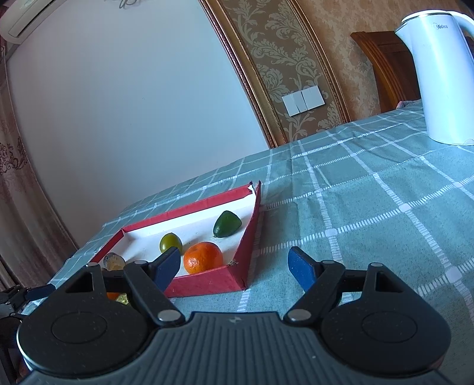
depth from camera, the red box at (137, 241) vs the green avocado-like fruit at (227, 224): farther
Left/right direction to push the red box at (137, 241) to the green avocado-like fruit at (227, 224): right.
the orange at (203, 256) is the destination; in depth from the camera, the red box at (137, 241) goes closer
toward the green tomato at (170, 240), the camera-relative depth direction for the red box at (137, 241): closer
